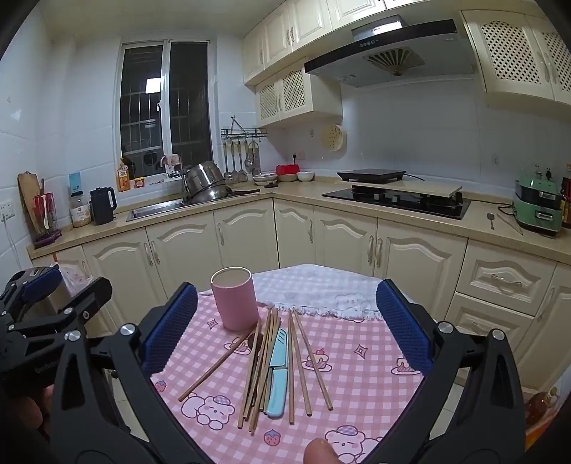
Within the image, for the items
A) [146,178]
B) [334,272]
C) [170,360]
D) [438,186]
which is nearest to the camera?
[170,360]

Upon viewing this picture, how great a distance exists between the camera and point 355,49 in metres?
0.789

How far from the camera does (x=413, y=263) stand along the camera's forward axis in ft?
2.578

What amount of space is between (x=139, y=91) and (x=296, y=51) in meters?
1.323

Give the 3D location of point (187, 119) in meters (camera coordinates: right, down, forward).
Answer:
(-0.881, -0.885, 1.649)

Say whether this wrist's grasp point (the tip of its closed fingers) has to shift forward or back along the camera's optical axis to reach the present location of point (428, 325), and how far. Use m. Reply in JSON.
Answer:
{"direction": "back", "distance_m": 0.060}

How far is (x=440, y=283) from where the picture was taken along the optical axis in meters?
0.689

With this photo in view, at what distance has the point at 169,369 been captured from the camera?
28.3 cm

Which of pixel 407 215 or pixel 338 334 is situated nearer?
pixel 338 334

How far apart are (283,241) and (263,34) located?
172.6cm

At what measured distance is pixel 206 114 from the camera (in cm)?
174.1

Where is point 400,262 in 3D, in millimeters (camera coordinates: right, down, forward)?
(479, 183, 840)

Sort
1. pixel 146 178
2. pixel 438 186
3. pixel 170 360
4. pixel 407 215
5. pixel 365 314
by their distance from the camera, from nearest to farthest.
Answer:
pixel 170 360 < pixel 365 314 < pixel 407 215 < pixel 438 186 < pixel 146 178

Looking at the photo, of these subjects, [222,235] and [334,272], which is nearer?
[334,272]

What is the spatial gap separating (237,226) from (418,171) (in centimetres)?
122.6

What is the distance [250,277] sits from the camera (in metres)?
0.404

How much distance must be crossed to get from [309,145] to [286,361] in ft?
6.083

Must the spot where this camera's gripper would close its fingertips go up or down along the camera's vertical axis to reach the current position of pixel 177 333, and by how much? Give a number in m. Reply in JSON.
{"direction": "down", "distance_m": 0.018}

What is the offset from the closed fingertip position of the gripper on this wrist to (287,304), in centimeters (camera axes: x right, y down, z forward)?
(-0.1, 15.3, 34.3)

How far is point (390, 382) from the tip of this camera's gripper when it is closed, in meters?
0.287

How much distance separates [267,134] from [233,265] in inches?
50.83

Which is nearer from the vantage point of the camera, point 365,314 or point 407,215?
point 365,314

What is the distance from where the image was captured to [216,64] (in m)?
1.581

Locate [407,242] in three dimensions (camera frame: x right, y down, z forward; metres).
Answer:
(0.484, 0.091, 0.793)

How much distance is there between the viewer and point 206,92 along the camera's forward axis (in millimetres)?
1684

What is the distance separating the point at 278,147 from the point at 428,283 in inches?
72.35

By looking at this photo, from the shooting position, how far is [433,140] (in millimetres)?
1057
